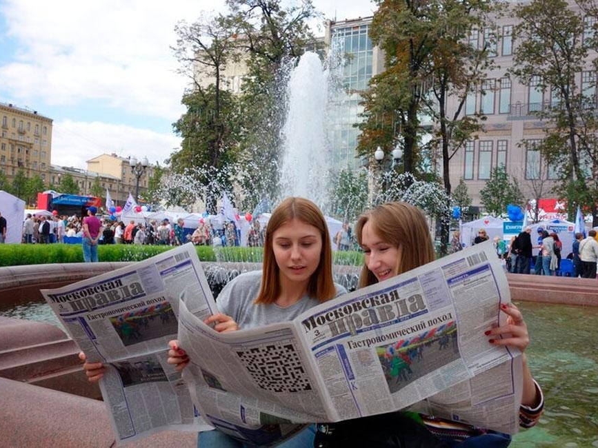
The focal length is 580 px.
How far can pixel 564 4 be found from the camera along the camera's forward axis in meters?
21.6

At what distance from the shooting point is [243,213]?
87.5ft

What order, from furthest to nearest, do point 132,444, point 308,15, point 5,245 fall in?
point 308,15
point 5,245
point 132,444

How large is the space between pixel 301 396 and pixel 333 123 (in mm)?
36148

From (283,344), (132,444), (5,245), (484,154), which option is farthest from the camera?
(484,154)

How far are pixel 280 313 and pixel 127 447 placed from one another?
68 cm

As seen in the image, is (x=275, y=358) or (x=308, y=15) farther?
(x=308, y=15)

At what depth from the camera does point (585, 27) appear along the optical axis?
22737 mm

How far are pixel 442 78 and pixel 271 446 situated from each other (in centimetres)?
2171

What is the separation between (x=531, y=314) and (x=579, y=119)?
23.4 m

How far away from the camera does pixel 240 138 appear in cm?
2873

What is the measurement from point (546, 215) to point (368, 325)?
31.4m

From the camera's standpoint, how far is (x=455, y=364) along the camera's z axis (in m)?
1.43

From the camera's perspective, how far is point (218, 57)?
26.6 meters

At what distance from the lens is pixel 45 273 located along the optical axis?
845 cm

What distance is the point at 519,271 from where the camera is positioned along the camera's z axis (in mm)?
13672

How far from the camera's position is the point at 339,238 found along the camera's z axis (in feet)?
47.3

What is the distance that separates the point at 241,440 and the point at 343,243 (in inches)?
544

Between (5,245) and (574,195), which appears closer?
(5,245)

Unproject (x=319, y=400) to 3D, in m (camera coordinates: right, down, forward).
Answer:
(0.05, 0.43, 1.41)

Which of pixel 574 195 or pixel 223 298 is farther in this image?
pixel 574 195

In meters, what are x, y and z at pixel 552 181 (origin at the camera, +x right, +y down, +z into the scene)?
(15.00, -2.51, 33.81)

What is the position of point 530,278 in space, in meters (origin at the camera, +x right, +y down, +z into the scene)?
(4.17, 0.99, 10.30)
